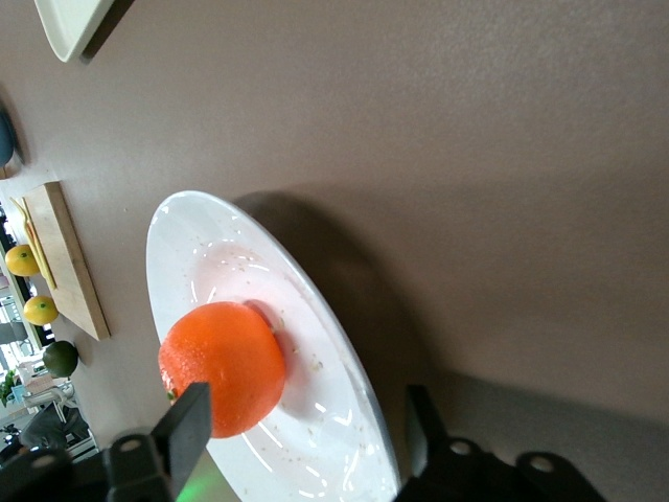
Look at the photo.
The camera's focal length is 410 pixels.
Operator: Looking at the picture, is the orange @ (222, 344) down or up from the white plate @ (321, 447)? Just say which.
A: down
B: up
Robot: B
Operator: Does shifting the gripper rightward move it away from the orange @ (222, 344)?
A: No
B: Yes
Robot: B
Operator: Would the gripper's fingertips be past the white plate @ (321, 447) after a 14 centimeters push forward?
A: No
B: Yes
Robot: B
